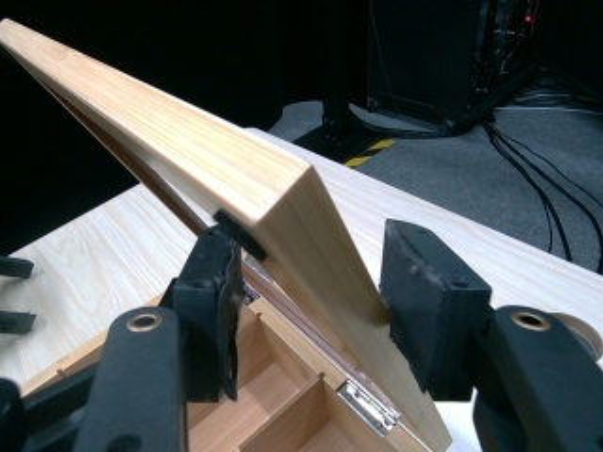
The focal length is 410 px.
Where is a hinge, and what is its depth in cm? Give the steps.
Position in the image: (377, 415)
Edges: (343, 383), (392, 427)
Size in pixels = sqrt((392 - 343)**2 + (427 - 383)**2) = 66 px
Real size ~ 3.8 cm
Distance = focal length * real size / size in pixels = 410 * 3.8 / 66 = 23.6 cm
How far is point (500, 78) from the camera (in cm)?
174.0
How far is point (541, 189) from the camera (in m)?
1.342
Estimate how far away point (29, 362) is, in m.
0.413
